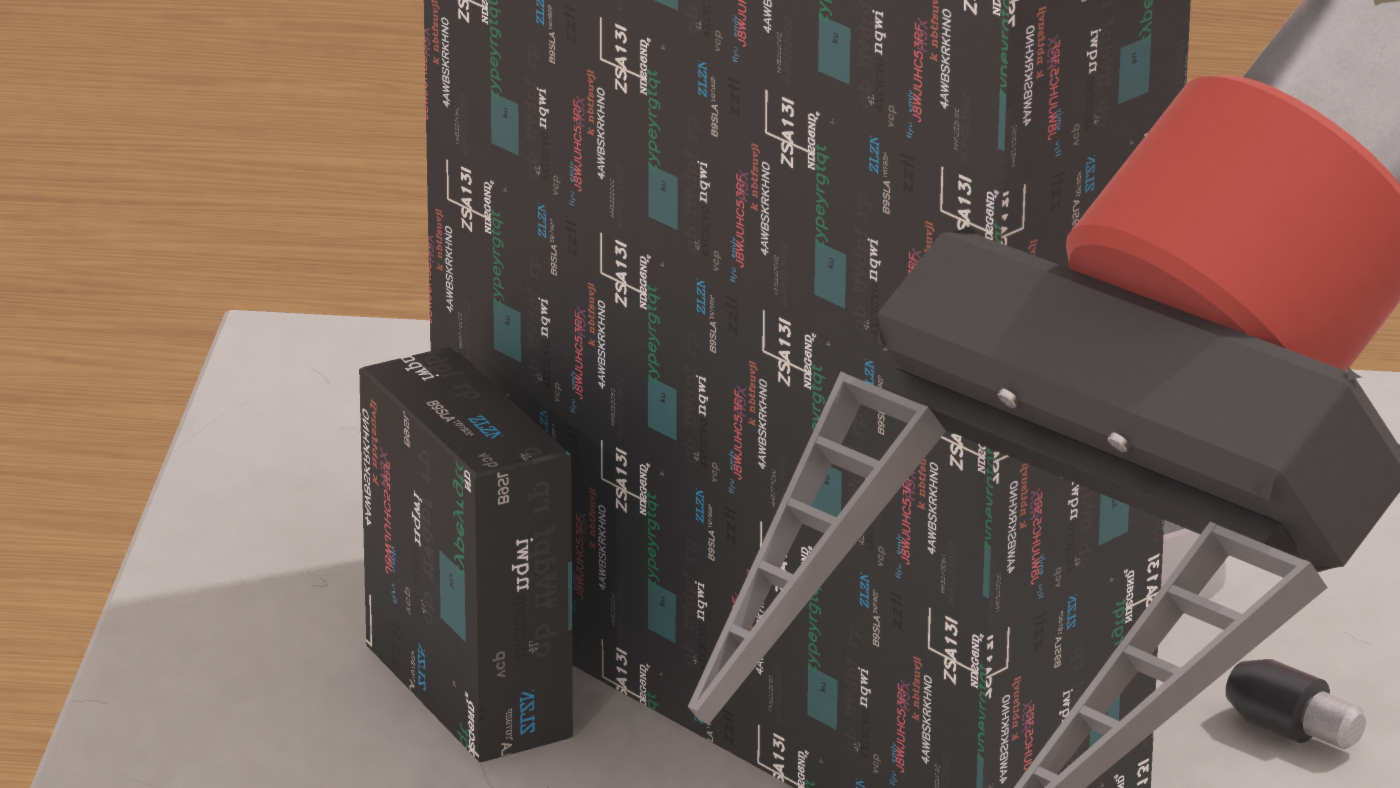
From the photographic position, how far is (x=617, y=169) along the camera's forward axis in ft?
4.413

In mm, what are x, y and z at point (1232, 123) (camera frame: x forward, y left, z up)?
(1175, -114, 58)

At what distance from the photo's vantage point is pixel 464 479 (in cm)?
135.0

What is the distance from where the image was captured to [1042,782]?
1131 mm

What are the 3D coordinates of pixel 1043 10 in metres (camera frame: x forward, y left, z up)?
(1.232, -0.077, 0.086)

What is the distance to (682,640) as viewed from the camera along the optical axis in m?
1.386

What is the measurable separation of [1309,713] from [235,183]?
214.8 cm

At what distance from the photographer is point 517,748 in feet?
4.546

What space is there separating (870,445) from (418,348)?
305 mm

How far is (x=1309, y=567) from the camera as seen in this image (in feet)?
3.696

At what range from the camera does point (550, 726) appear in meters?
1.388

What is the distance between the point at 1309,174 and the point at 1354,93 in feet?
0.085

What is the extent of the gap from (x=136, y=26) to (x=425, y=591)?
2343 millimetres

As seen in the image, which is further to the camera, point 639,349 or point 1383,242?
point 639,349

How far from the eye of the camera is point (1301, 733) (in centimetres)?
139.0

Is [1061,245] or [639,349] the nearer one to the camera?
[1061,245]

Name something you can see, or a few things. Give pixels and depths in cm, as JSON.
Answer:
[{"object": "plug", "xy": [1293, 703], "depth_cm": 138.4}]

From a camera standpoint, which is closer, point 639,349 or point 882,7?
point 882,7
